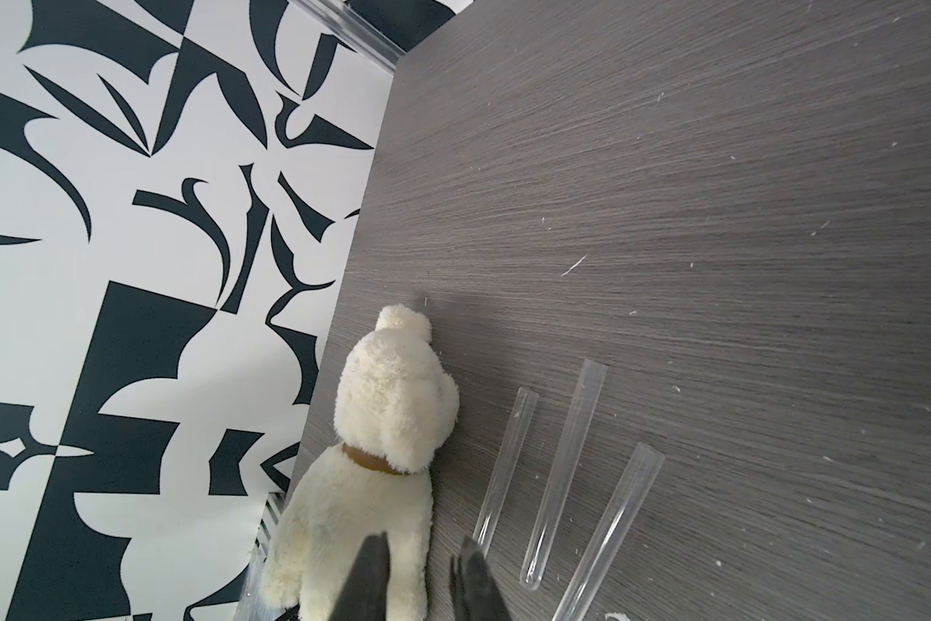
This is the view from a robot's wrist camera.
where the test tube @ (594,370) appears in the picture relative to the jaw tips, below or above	Above.
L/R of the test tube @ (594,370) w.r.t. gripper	Right.
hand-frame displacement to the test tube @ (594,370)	Right 11cm, down 7cm, forward 19cm.
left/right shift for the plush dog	Left 6cm.
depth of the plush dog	33cm.
